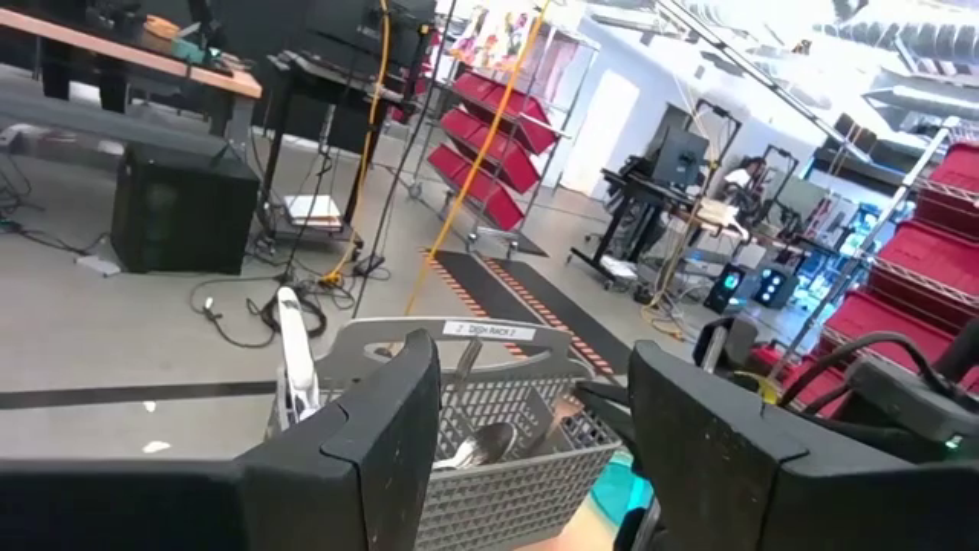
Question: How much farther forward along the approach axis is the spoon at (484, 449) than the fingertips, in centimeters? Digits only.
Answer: 22.6

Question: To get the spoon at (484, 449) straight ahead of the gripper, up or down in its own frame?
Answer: down

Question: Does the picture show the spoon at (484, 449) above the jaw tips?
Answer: no

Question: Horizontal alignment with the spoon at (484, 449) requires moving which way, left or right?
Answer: left

